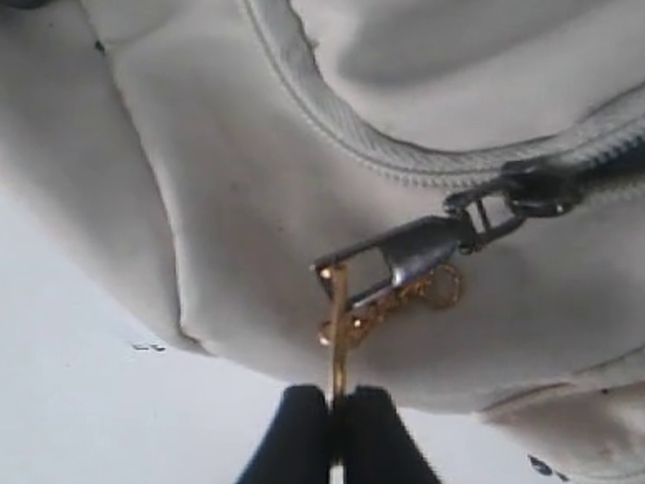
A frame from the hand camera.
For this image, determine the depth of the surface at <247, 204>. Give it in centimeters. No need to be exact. 15 centimeters.
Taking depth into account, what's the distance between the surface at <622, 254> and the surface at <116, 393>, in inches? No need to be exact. 9 inches.
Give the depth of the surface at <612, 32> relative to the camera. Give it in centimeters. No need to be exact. 14 centimeters.
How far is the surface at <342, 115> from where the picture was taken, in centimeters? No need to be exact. 15 centimeters.
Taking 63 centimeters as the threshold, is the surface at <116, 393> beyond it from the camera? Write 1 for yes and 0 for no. 0
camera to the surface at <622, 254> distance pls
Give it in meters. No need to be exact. 0.15 meters.
